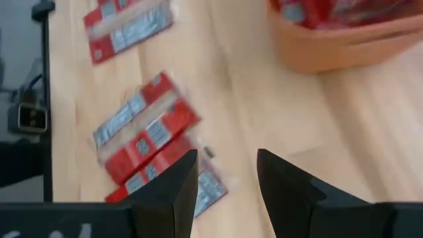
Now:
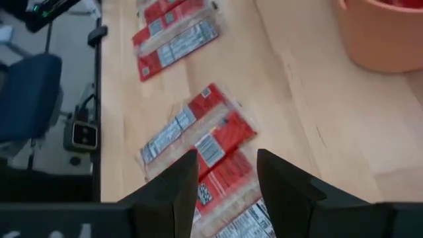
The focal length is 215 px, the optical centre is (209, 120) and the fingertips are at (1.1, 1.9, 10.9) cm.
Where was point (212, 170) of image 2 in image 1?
[160, 151]
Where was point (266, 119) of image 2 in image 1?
[208, 106]
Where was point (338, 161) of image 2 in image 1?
[263, 144]
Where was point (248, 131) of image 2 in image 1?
[193, 117]
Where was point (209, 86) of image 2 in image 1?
[160, 74]
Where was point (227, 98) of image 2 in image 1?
[176, 86]
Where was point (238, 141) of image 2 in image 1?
[184, 125]
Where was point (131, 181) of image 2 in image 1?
[84, 164]
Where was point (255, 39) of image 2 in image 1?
[203, 31]
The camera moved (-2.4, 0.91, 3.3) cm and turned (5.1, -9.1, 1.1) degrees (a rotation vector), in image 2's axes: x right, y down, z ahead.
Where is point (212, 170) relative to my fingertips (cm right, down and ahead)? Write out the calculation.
Match in image 1: (160, 151)
Lens distortion: small
With the camera's turn undone = (160, 151) rotated by (-5.1, 9.1, -1.1) degrees = (195, 171)
Parallax in x = 195 - 212 = -17 px
Pixels from centre = 195 - 209 = -14 px
Depth = (focal length * move right - pixels from centre * move ahead) / parallax = (215 * (-2.4) - (-14) * 3.3) / (-17) = (-516 - (-46.2)) / (-17) = -469.8 / (-17) = 27.6 cm
Right of the camera = (x - centre x) * depth / focal length = (212 - 209) * 27.6 / 215 = 0.4 cm
Down from the camera = (y - centre y) * depth / focal length = (170 - 120) * 27.6 / 215 = 6.4 cm
Offset = (right, down, depth) - fingertips = (0.4, 6.4, 27.6) - (1.1, 1.9, 10.9) = (-0.7, 4.5, 16.7) cm
Between the fingers? no
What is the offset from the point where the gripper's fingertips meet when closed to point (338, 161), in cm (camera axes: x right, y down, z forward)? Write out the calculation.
Match in image 1: (263, 144)
Lens distortion: small
With the camera's turn undone = (263, 144) rotated by (-5.1, 9.1, -1.1) degrees = (303, 164)
Parallax in x = 303 - 338 = -35 px
Pixels from centre = 303 - 209 = 94 px
Depth = (focal length * move right - pixels from centre * move ahead) / parallax = (215 * (-2.4) - 94 * 3.3) / (-35) = (-516 - 310.2) / (-35) = -826.2 / (-35) = 23.6 cm
Right of the camera ≈ 14.3 cm
Down from the camera ≈ 4.6 cm
Offset = (right, down, depth) - fingertips = (14.3, 4.6, 23.6) - (1.1, 1.9, 10.9) = (13.2, 2.7, 12.7) cm
Between the fingers? no
